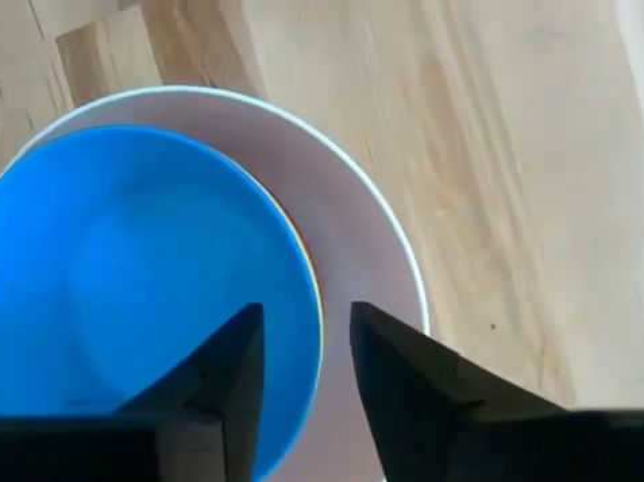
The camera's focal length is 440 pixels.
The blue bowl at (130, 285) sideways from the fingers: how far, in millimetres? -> left by 64 mm
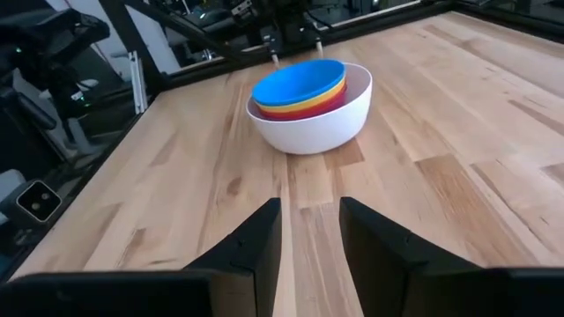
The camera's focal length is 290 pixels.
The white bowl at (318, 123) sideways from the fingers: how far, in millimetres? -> right by 22 mm
